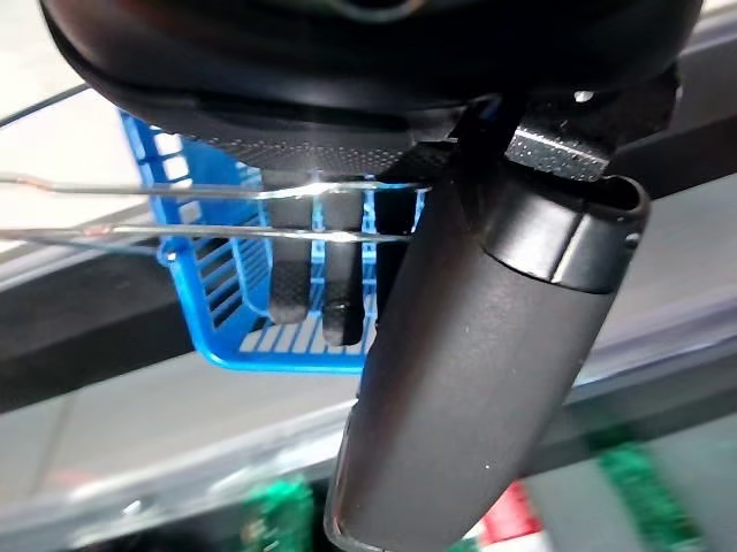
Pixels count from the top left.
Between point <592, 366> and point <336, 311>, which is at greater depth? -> point <592, 366>
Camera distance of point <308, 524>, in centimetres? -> 36.7
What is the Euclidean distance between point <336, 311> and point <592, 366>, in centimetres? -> 28.7
